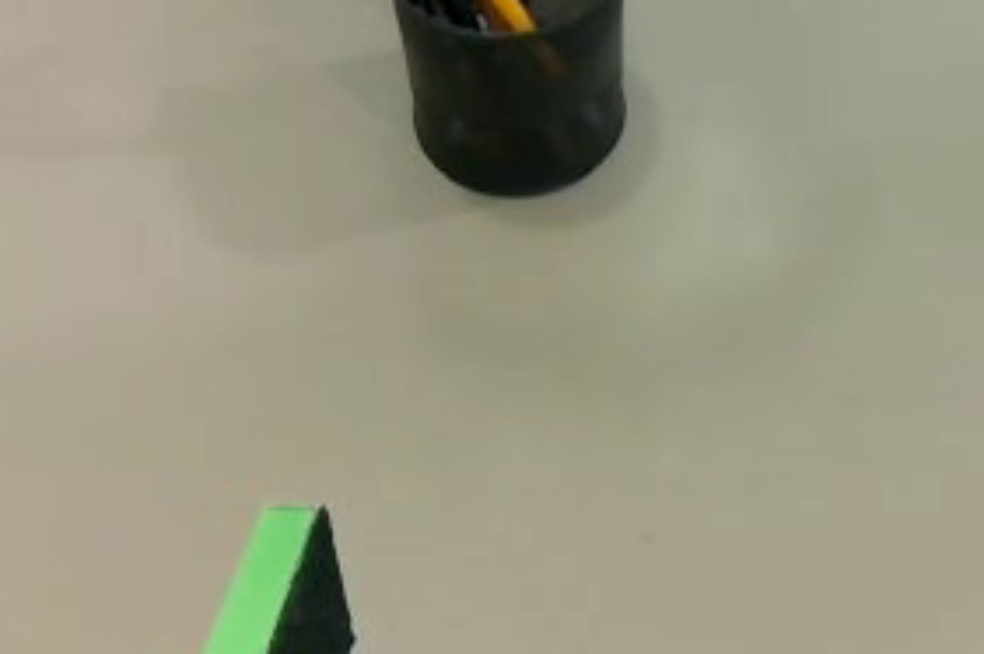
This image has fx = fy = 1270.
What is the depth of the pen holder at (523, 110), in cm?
43.3
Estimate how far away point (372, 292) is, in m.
0.45
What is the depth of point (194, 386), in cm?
42.6
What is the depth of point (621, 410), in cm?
42.9
